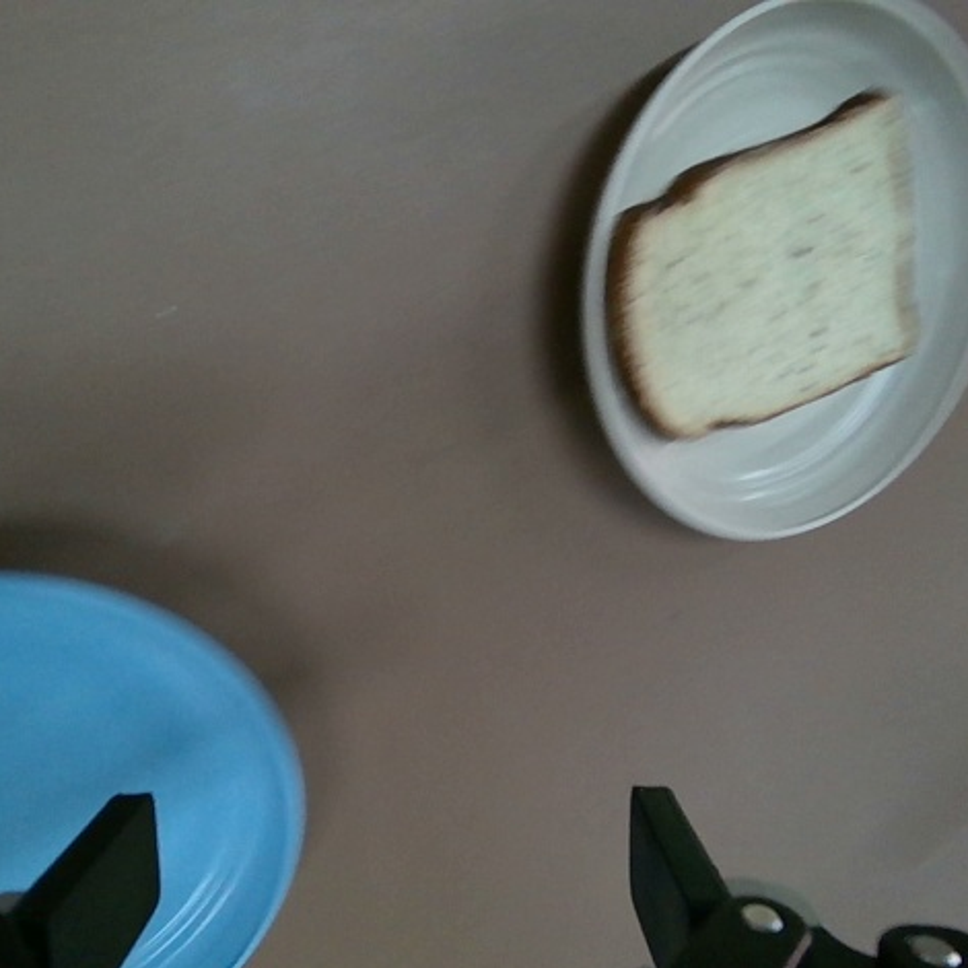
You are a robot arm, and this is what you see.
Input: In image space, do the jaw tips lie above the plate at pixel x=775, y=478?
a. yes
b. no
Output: b. no
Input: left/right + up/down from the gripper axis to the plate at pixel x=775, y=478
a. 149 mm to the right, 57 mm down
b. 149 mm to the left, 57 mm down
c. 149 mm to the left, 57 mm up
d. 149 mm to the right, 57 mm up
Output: d. 149 mm to the right, 57 mm up
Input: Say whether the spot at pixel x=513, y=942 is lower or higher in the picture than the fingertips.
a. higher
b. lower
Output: b. lower
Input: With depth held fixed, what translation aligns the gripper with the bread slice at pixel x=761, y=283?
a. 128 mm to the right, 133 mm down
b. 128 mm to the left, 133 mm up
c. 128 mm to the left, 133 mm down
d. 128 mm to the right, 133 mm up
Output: d. 128 mm to the right, 133 mm up
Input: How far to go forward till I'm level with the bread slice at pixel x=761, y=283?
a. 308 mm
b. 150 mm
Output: b. 150 mm
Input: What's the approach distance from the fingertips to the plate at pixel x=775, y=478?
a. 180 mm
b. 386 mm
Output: a. 180 mm
